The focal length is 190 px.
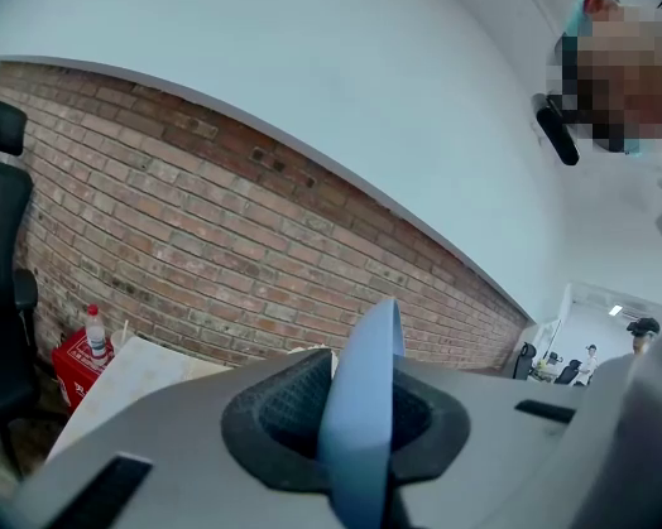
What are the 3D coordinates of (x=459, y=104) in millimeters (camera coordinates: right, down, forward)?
(542, -686, 563)

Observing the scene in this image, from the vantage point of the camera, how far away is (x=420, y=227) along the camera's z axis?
736 millimetres

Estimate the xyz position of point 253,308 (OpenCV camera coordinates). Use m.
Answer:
(-0.285, 0.163, 0.669)

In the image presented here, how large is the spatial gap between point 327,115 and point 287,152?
19.5cm

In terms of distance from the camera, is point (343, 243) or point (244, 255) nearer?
point (244, 255)

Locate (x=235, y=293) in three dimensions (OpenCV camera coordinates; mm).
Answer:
(-338, 104, 638)

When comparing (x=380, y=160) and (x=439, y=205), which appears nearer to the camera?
(x=380, y=160)

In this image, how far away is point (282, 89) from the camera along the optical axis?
401 millimetres

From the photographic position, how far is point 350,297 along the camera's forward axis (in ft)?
2.600

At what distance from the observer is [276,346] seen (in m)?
0.730

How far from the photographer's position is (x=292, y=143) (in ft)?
1.648

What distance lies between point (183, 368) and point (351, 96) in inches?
36.66

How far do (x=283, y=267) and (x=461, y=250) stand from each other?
2.560 ft

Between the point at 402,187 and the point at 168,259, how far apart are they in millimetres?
828

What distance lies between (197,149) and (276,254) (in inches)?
17.58

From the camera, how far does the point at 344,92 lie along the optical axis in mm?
447

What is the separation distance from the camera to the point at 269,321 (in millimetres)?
699

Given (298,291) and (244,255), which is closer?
(244,255)

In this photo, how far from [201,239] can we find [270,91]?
49.5 cm

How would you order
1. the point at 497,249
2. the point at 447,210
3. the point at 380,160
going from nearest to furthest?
the point at 380,160
the point at 447,210
the point at 497,249

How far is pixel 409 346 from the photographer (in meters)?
1.004

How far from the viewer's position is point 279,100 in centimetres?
41.0

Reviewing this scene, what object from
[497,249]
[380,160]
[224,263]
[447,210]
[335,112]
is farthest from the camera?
[497,249]
